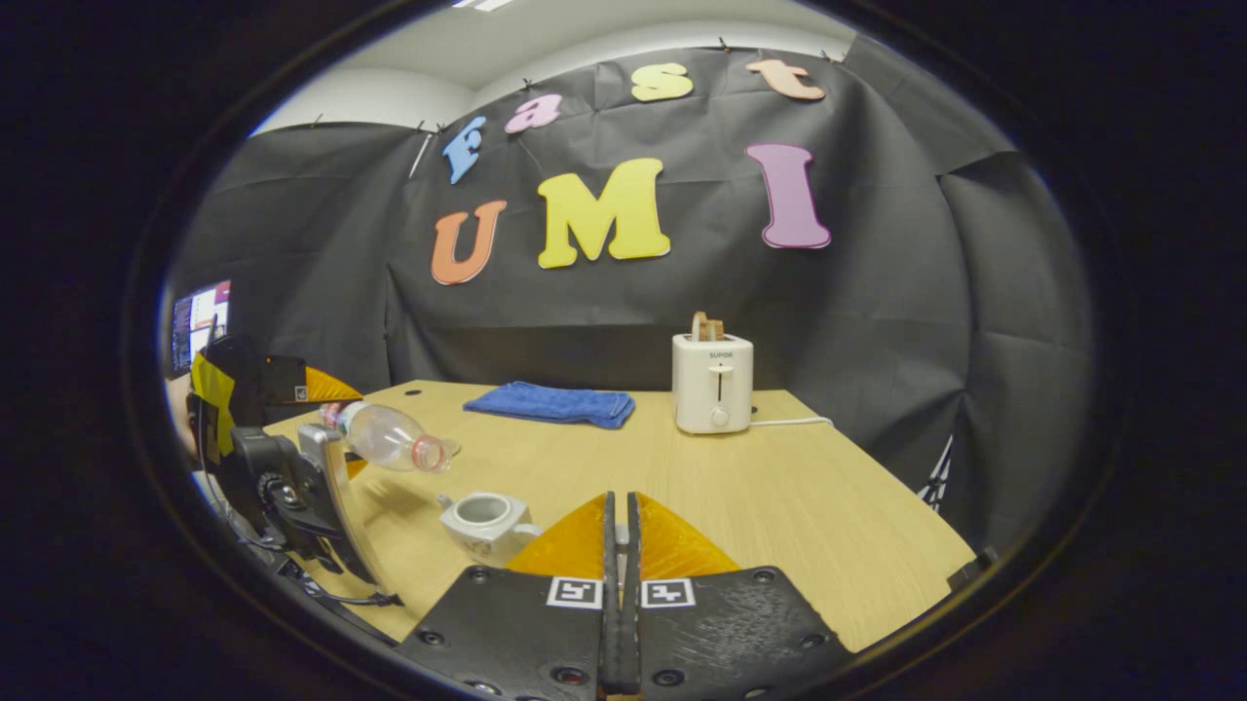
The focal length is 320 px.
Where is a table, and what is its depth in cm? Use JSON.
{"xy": [779, 506], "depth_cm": 28.0}
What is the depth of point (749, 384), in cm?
48.2
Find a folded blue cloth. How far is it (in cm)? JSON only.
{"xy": [550, 401], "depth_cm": 66.4}
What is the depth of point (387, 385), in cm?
126.5
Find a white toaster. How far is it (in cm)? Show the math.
Pixel: (712, 382)
Endpoints: (672, 384), (751, 384)
Size in pixels = 751 - 672 = 79 px
Physical size ~ 12.8 cm
Distance = focal length * physical size / size in pixels = 320 * 12.8 / 79 = 51.8 cm
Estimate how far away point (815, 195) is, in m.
0.509
